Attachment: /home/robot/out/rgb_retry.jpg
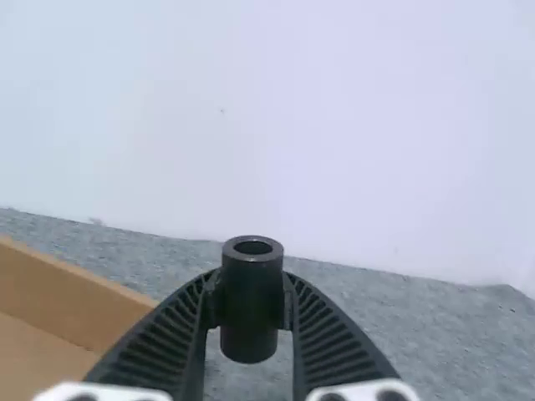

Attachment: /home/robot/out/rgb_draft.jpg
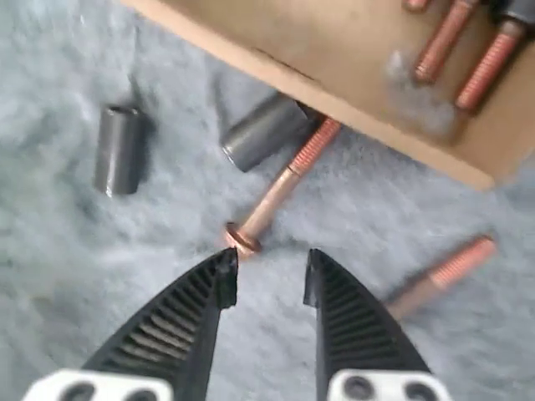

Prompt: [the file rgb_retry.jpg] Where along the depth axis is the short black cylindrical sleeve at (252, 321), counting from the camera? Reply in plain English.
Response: The distance between the camera and the short black cylindrical sleeve at (252, 321) comes out to 11.7 cm.

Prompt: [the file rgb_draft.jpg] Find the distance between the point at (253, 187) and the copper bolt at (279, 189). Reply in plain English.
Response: The actual distance between the point at (253, 187) and the copper bolt at (279, 189) is close to 1.3 cm.

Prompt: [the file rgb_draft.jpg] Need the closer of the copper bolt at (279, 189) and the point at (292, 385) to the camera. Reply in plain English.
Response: Out of the copper bolt at (279, 189) and the point at (292, 385), closest to the camera is the copper bolt at (279, 189).

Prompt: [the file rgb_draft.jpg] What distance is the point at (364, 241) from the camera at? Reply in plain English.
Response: The camera depth at the point at (364, 241) is 17.1 cm.

